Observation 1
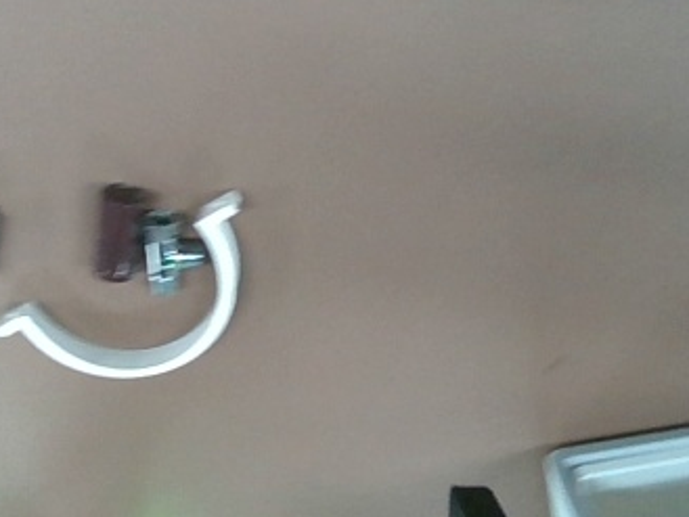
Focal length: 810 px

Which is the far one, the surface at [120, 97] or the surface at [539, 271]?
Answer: the surface at [539, 271]
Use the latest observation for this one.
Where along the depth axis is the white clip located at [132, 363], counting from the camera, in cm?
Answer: 58.5 cm
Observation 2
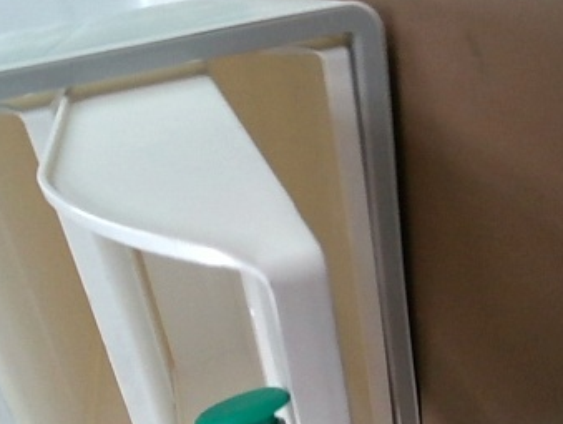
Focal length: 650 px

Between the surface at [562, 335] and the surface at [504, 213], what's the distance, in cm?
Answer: 4.8 cm
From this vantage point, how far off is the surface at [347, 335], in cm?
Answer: 37.5 cm
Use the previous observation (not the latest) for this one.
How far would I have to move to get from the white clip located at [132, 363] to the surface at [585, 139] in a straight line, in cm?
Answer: 34.8 cm
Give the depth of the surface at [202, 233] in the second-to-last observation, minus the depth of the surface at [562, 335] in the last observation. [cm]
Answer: 33.2 cm
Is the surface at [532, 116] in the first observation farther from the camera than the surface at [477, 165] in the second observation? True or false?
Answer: true
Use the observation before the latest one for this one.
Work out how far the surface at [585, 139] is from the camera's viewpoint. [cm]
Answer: 53.5 cm
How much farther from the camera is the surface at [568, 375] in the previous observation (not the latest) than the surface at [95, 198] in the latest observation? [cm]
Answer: 44.8 cm
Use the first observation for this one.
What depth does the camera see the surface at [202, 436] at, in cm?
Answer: 63.7 cm
